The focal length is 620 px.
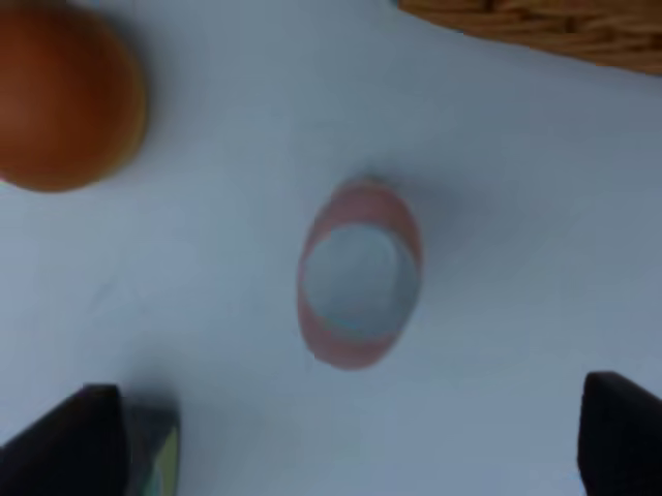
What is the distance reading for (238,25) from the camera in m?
0.256

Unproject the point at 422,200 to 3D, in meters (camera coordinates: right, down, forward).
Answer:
(0.039, -0.022, 0.263)

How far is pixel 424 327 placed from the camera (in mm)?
269

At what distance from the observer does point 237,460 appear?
0.275 meters

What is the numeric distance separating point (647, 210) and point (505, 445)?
0.385 ft

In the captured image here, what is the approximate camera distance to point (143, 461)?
22.9 centimetres

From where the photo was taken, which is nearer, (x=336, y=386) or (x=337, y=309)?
(x=337, y=309)

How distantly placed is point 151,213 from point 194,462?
0.362 feet

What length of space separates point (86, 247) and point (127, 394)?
6.6cm

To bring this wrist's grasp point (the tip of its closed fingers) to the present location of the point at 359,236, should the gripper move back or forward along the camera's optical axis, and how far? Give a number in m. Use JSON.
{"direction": "forward", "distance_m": 0.052}

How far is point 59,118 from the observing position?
20.5 centimetres

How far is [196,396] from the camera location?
272 mm

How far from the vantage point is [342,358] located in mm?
193

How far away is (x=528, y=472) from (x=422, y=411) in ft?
0.177

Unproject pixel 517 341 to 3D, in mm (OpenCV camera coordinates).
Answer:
(81, 38, 270)

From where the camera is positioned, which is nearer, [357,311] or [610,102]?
[357,311]

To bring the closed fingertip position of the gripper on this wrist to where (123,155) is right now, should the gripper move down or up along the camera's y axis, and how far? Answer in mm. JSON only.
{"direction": "up", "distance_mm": 66}

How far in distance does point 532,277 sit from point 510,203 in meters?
0.033

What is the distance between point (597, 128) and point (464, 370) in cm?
11.6

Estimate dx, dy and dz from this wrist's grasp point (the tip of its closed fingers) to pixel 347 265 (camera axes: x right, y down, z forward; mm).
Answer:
(0, -27, 53)

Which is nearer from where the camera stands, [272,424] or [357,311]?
[357,311]

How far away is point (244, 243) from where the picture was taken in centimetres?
26.5

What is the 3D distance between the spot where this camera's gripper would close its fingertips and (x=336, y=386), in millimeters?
154

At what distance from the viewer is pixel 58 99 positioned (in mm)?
204

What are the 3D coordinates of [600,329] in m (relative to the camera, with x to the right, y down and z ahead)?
(0.116, 0.032, 0.270)
